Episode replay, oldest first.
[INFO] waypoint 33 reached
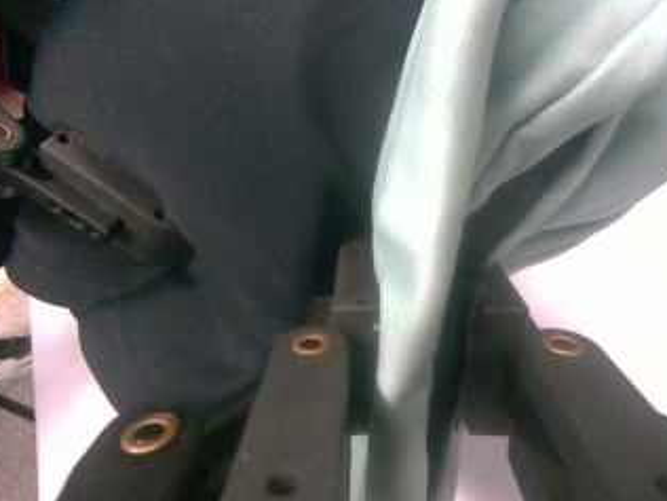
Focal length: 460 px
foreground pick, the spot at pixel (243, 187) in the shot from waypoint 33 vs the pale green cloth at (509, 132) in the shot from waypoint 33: The pale green cloth at (509, 132) in the shot from waypoint 33.
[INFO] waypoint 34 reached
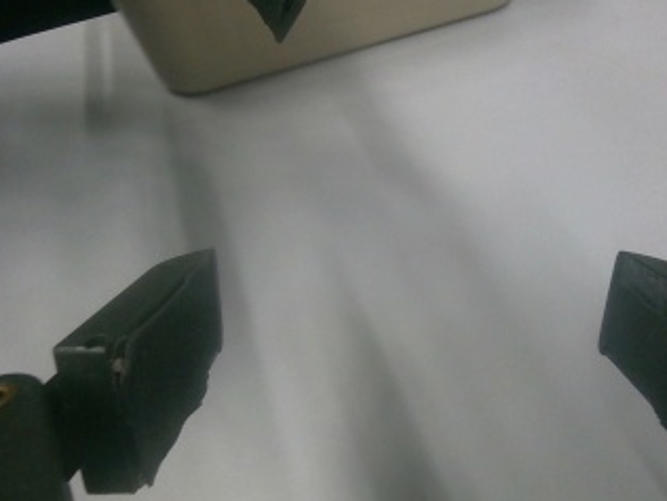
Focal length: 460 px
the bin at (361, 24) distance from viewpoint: 28 centimetres.
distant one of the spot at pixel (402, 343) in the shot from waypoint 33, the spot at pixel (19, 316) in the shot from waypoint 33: The spot at pixel (19, 316) in the shot from waypoint 33.
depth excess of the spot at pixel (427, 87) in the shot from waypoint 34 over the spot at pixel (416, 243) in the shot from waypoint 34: 6 centimetres.
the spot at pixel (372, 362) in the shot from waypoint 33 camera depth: 8 centimetres.
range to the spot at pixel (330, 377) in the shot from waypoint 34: 17 centimetres.
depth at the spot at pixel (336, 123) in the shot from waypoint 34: 26 centimetres.
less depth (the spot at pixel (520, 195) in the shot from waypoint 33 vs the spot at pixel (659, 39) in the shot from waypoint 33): The spot at pixel (659, 39) in the shot from waypoint 33.
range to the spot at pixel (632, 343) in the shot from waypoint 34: 8 centimetres.
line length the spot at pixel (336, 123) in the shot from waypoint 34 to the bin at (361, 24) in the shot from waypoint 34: 7 centimetres.
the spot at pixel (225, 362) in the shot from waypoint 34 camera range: 18 centimetres.
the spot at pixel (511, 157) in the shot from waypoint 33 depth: 7 centimetres.
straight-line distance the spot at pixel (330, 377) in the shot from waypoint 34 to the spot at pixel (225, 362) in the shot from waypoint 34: 4 centimetres.
